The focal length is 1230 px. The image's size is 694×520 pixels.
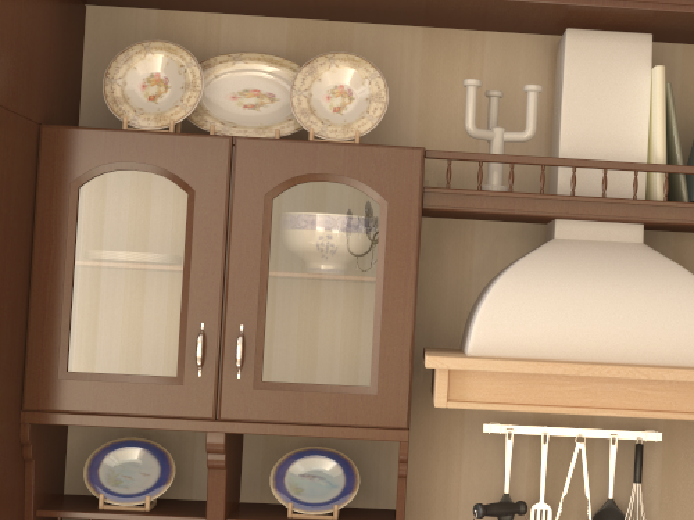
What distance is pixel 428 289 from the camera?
115 inches

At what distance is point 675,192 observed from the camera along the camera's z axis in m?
2.74

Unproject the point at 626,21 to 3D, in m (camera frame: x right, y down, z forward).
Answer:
(0.63, -0.54, 2.72)

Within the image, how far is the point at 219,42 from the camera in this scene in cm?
295

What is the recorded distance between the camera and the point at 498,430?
2.86m

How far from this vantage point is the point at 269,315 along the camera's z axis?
8.63ft

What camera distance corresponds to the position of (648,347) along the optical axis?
2.52m

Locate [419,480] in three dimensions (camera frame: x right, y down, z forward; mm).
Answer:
(172, 520, 2896)

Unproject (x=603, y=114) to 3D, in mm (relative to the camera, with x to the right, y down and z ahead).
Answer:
(573, -327, 2720)

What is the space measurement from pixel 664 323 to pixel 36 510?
4.58ft

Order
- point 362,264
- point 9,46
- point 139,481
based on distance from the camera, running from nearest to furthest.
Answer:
point 9,46
point 362,264
point 139,481

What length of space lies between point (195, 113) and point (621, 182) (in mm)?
963

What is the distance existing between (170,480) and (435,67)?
1.13 meters

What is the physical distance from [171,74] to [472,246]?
791mm

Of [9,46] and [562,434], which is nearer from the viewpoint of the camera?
[9,46]

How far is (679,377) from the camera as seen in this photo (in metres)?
2.42

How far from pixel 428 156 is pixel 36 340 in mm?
908

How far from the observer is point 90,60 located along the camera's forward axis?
9.73 ft

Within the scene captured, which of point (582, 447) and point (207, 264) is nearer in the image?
point (207, 264)

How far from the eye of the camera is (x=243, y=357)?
2618 millimetres

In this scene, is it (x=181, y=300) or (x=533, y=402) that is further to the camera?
(x=181, y=300)

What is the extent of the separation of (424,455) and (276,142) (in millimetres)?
827

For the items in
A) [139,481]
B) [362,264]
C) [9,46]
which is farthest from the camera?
[139,481]
